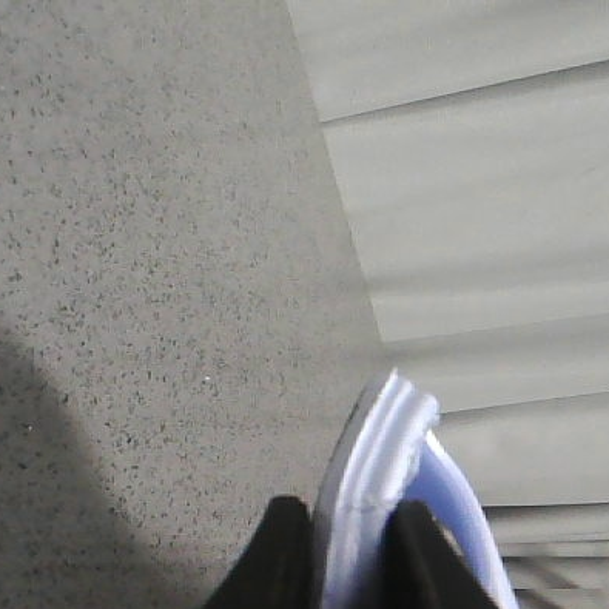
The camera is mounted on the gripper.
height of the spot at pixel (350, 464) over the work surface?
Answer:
127 mm
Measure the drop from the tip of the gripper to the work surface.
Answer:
123 mm
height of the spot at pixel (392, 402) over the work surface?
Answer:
131 mm
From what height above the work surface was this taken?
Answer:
155 mm
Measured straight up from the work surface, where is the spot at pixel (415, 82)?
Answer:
77 mm
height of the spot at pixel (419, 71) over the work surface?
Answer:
81 mm
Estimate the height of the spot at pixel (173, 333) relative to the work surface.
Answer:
0 mm
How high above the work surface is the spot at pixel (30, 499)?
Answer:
0 mm
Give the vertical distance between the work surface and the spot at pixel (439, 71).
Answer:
95 mm
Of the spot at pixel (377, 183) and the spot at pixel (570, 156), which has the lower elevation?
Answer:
the spot at pixel (377, 183)
